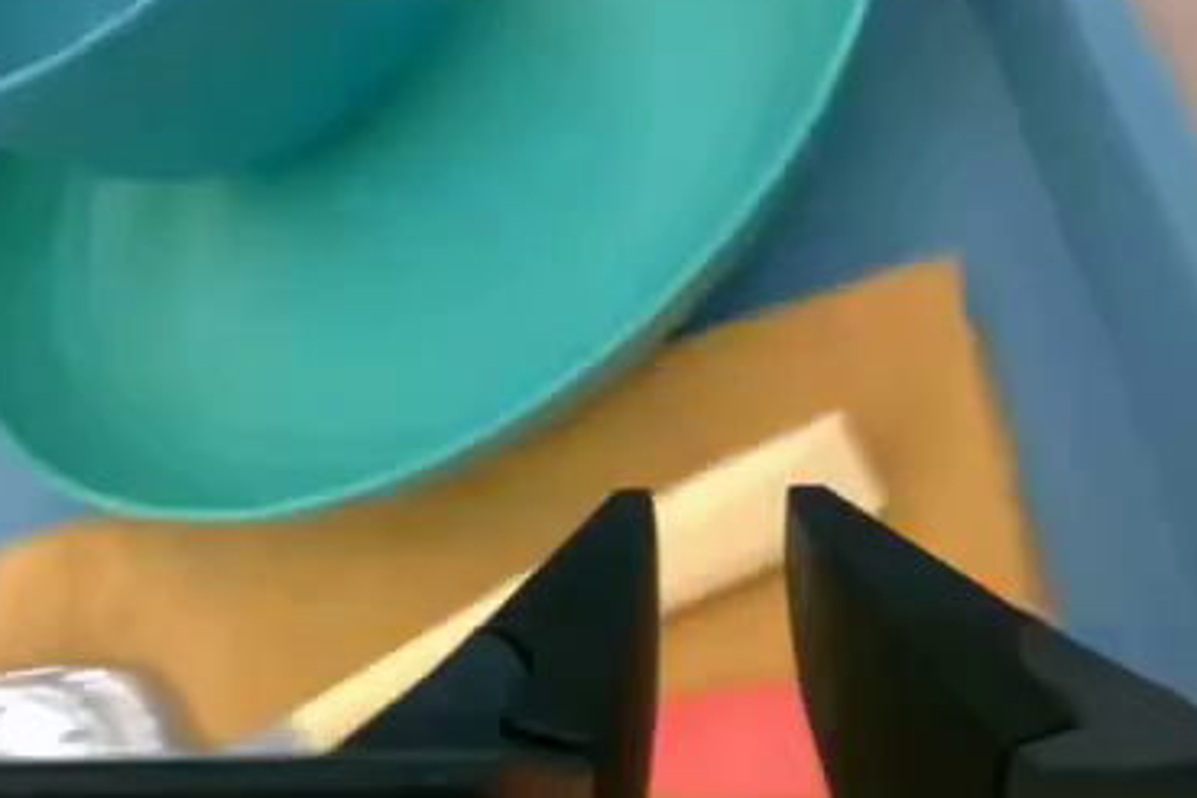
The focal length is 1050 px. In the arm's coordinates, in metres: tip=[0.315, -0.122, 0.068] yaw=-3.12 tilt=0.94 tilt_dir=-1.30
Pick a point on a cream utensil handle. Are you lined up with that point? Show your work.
Cream utensil handle: pixel (721, 507)
Spot straight below the gripper: (829, 690)
Error right in the image: about -0.013 m
Error up in the image: about 0.028 m
Image right, in the arm's axes = (cos(yaw), sin(yaw)) = (cos(-3.12), sin(-3.12)) = (-1.000, -0.022)
Image up, in the arm's axes = (-sin(yaw), cos(yaw)) = (0.022, -1.000)
Move = error right * image right + error up * image up = -0.013 * (-1.000, -0.022) + 0.028 * (0.022, -1.000) = (0.014, -0.028) m
New position = tip + move = (0.315, -0.122) + (0.014, -0.028) = (0.329, -0.150) m
Length of the move = sqrt(0.014^2 + (-0.028)^2) = 0.031 m
Lined up (within 0.02 m)? 0.031 >= 0.02, so no
